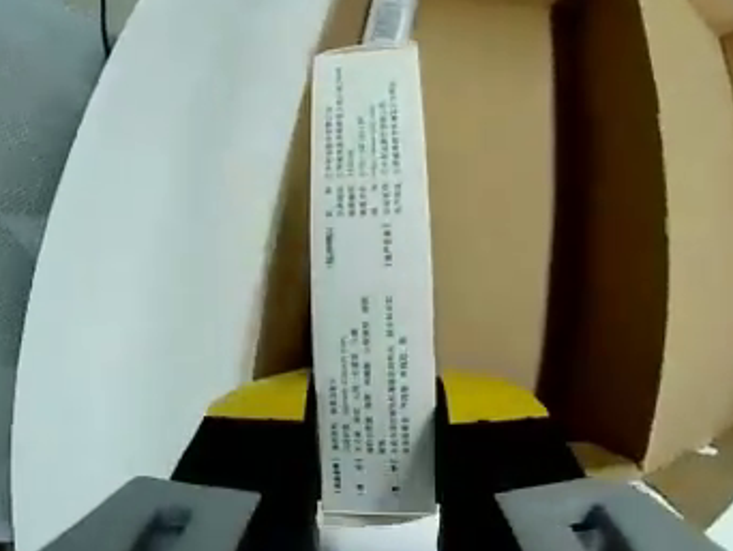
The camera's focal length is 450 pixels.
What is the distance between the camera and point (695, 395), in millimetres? It's 167 mm away.
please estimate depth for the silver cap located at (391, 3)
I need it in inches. That's 9.4 in.
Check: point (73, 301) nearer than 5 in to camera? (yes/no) no
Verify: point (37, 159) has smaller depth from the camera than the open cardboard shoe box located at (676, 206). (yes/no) no
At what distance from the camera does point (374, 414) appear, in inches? Depth: 3.8 in.
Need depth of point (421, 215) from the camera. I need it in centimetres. It's 9.7 cm away.
